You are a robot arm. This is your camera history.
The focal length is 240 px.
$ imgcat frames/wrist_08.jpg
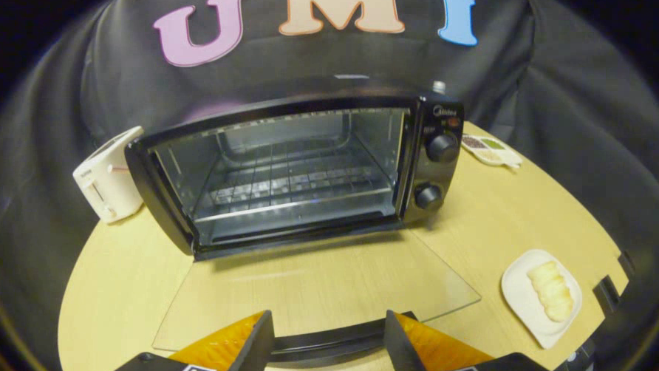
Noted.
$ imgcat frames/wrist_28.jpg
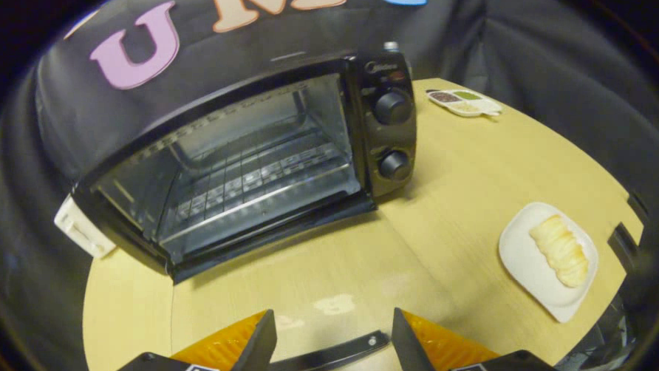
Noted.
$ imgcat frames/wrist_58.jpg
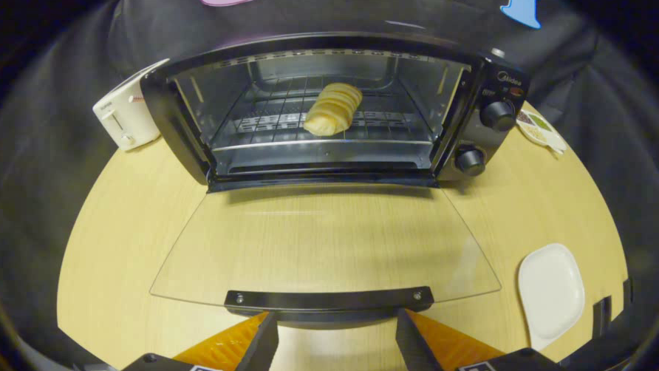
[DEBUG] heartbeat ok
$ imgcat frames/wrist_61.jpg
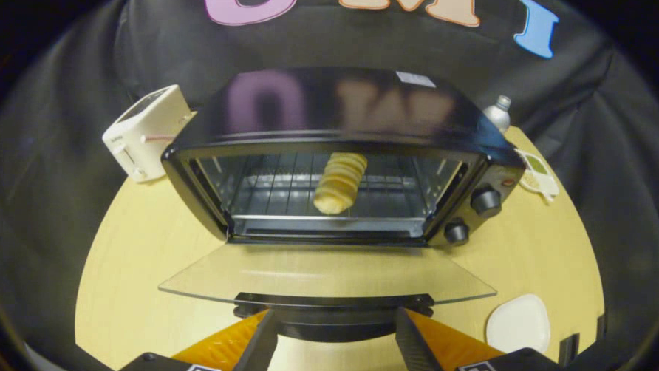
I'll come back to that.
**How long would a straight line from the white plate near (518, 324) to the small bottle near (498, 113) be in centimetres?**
42.8 centimetres

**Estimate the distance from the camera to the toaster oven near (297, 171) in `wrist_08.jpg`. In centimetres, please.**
38.6 centimetres

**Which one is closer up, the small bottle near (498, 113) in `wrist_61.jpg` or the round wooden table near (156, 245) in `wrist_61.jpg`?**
The round wooden table

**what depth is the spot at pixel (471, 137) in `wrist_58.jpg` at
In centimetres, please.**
21.0 centimetres

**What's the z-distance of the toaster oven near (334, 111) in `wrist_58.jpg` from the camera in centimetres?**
23.3 centimetres

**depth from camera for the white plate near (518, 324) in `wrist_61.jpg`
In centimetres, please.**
21.4 centimetres

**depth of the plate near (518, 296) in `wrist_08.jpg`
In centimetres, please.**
19.2 centimetres

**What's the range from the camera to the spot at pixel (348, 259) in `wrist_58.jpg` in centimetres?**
22.4 centimetres

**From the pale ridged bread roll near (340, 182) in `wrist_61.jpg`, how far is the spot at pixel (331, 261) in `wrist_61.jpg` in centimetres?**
12.6 centimetres

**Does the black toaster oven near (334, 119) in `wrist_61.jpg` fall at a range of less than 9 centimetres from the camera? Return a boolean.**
False

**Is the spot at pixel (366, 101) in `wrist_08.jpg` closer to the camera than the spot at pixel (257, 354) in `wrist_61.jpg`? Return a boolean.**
False

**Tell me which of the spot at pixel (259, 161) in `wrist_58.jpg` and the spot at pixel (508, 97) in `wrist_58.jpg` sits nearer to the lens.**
The spot at pixel (508, 97) in `wrist_58.jpg`

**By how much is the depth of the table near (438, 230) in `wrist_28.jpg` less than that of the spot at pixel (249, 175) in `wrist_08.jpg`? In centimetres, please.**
12.9 centimetres

